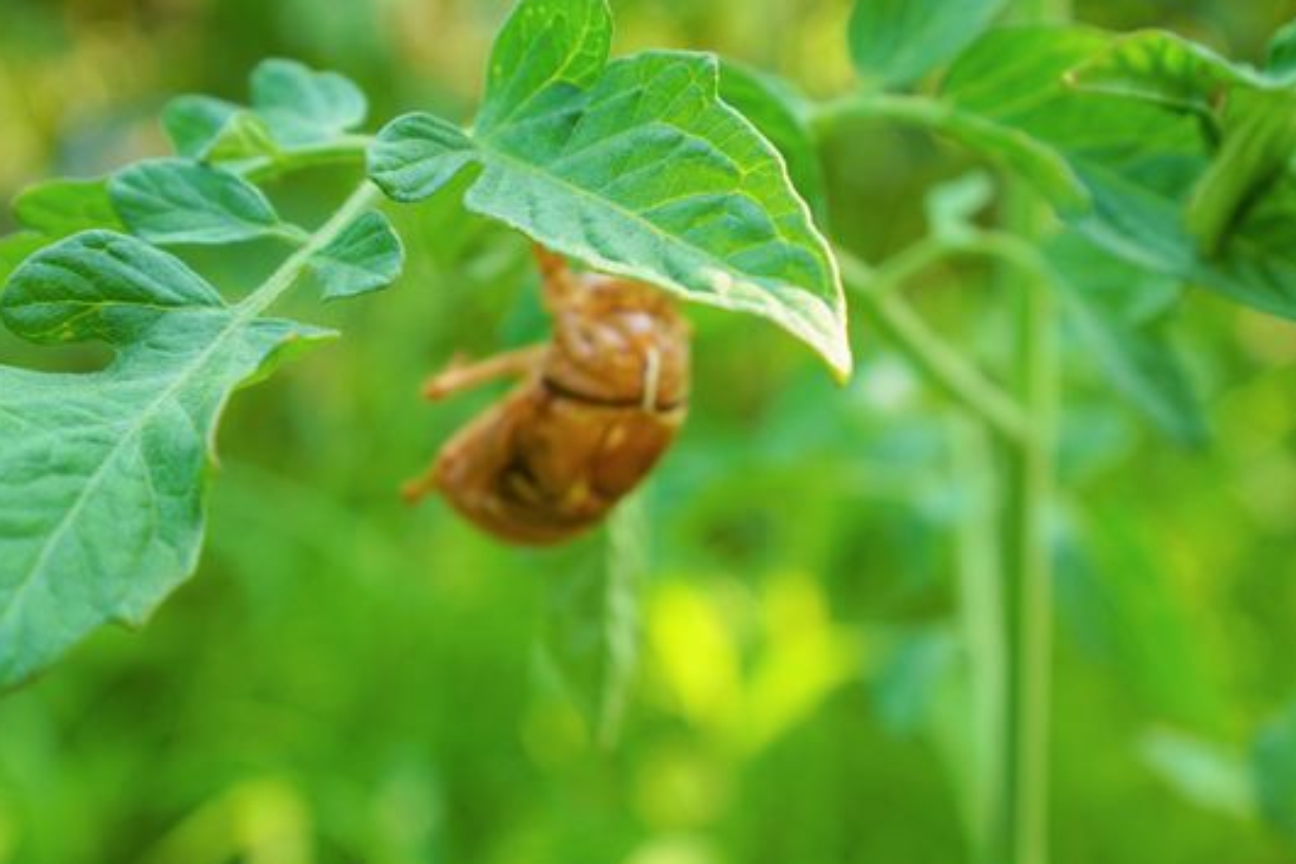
Prompt: Which is closest to the camera between the vertical green stem near (1028,626) and the brown insect shell near (572,413)?
Response: Between the vertical green stem near (1028,626) and the brown insect shell near (572,413), the one that comes first in depth is the brown insect shell.

